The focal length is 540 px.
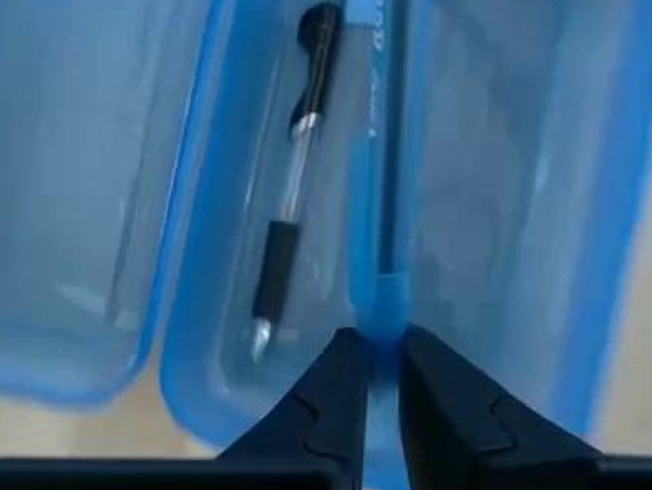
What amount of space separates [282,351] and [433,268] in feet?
0.21

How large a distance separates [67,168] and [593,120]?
0.661 feet

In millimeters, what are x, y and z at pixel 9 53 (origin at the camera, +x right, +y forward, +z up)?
(-125, 213, 75)

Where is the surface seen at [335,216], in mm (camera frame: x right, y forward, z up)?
(4, 203, 10)

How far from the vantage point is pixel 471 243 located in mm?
200

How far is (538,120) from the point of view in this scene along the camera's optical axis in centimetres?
20.1

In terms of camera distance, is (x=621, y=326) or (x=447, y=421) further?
(x=621, y=326)

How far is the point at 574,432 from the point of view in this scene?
0.19 metres

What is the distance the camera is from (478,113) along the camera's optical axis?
20.3 cm

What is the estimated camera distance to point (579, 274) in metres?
0.20

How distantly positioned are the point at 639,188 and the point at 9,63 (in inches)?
9.73

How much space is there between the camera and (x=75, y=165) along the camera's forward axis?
0.687 feet

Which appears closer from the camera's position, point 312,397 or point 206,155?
point 312,397

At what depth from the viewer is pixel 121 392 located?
8.04 inches

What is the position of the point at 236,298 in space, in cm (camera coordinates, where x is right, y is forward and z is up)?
(-3.4, 20.2, -2.0)

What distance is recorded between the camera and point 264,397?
19.9 cm

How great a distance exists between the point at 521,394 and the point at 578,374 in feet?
0.07

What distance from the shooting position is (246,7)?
0.659 feet

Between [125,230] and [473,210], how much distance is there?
133 mm

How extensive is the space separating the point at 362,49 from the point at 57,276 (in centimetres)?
14.7

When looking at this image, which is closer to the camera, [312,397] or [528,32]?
[312,397]
